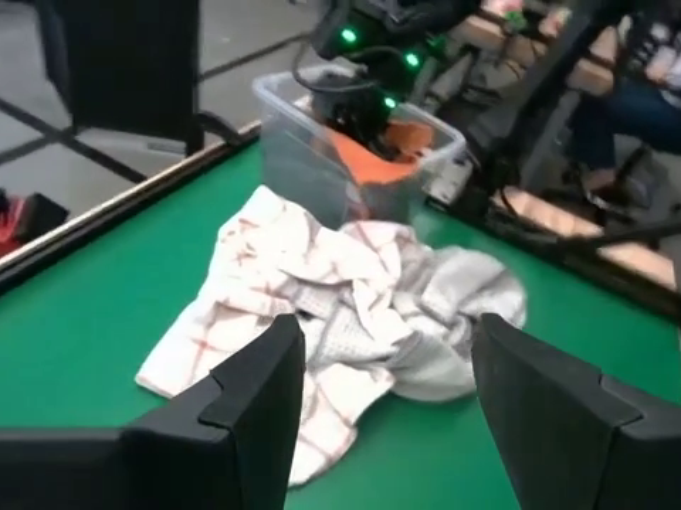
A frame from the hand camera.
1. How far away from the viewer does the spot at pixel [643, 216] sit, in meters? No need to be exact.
The camera is 2.61 meters from the spot at pixel [643, 216].
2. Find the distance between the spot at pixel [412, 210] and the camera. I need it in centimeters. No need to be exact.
That's 64 centimeters.
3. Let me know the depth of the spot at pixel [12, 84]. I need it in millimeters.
2327 millimeters.
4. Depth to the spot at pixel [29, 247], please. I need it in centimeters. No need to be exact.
Its depth is about 51 centimeters.
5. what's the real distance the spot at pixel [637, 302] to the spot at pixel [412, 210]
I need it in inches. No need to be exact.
They're about 15 inches apart.
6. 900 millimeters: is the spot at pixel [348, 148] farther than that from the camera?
no
